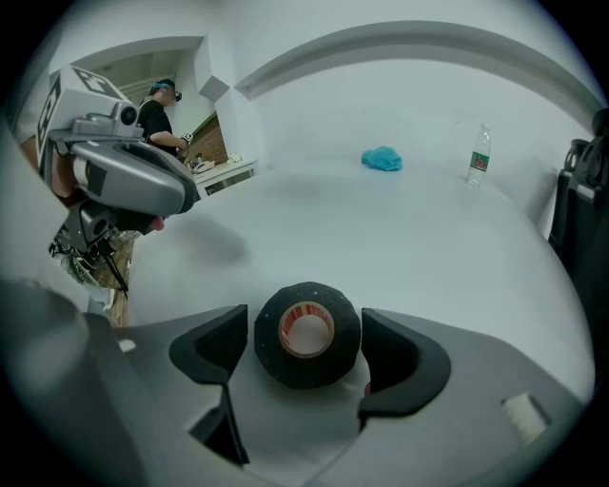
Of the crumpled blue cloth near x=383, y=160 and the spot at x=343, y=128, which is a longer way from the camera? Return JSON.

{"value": "spot at x=343, y=128"}

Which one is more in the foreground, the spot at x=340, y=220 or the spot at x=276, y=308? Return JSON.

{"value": "spot at x=276, y=308"}

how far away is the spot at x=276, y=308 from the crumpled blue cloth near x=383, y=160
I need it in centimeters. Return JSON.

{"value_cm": 54.4}

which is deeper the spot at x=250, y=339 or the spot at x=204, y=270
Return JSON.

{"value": "spot at x=204, y=270"}

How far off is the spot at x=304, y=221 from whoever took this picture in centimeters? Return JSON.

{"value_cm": 23.1}

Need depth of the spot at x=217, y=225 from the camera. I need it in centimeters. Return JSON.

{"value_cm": 25.9}

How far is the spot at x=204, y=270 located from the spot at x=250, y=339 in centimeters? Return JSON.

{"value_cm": 11.9}

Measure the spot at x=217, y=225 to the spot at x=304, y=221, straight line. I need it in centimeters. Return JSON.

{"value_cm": 17.6}

